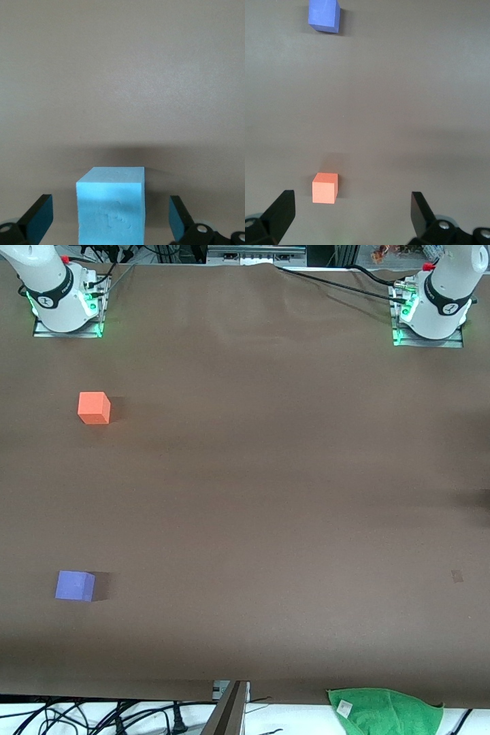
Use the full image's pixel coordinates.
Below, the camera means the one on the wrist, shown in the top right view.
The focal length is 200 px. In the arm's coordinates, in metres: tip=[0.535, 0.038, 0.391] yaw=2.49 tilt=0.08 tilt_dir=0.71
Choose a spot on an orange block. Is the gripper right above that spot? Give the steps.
Orange block: at (325, 188)
Spot straight below the gripper: (364, 117)
Offset right in the image: about -0.106 m
Offset up in the image: about -0.180 m
Image right, in the arm's axes = (cos(yaw), sin(yaw)) = (cos(2.49), sin(2.49)) = (-0.795, 0.606)
Image up, in the arm's axes = (-sin(yaw), cos(yaw)) = (-0.606, -0.795)
Move = offset right * image right + offset up * image up = -0.106 * (-0.795, 0.606) + (-0.180) * (-0.606, -0.795) = (0.193, 0.079) m
Target = tip + move = (0.535, 0.038) + (0.193, 0.079) = (0.728, 0.117) m
Length of the move = sqrt(0.193^2 + 0.079^2) = 0.209 m
Lined up (within 0.02 m)? 0.209 >= 0.02, so no
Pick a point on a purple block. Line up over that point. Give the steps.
Purple block: at (324, 15)
Spot straight below the gripper: (364, 117)
Offset right in the image: about -0.085 m
Offset up in the image: about 0.245 m
Image right, in the arm's axes = (cos(yaw), sin(yaw)) = (cos(2.49), sin(2.49)) = (-0.795, 0.606)
Image up, in the arm's axes = (-sin(yaw), cos(yaw)) = (-0.606, -0.795)
Move = offset right * image right + offset up * image up = -0.085 * (-0.795, 0.606) + 0.245 * (-0.606, -0.795) = (-0.081, -0.246) m
Target = tip + move = (0.535, 0.038) + (-0.081, -0.246) = (0.454, -0.208) m
Length of the move = sqrt((-0.081)^2 + (-0.246)^2) = 0.259 m
Already lined up (within 0.02 m)? 0.259 >= 0.02, so no
